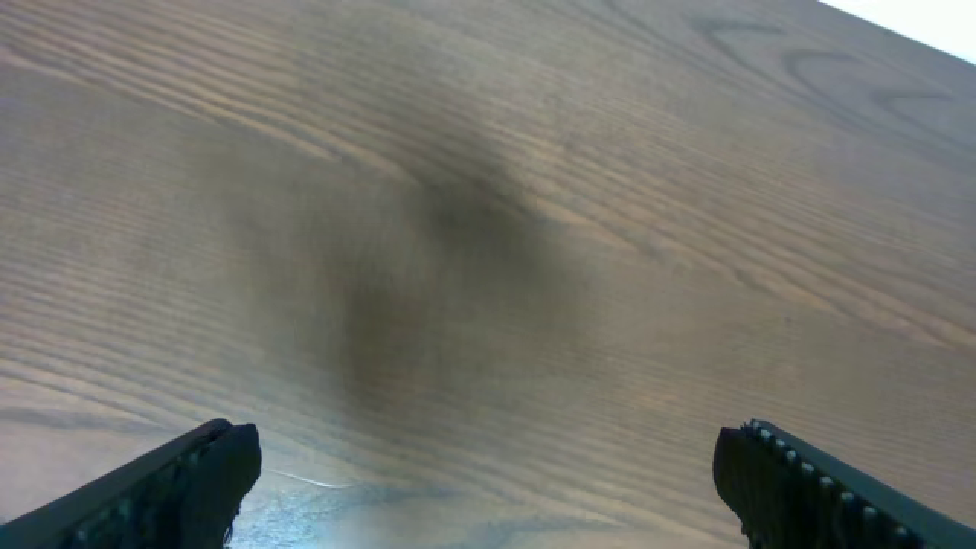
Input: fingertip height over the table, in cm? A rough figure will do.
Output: 20 cm
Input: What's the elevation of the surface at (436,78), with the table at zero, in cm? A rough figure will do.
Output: 0 cm
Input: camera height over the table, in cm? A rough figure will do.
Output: 30 cm
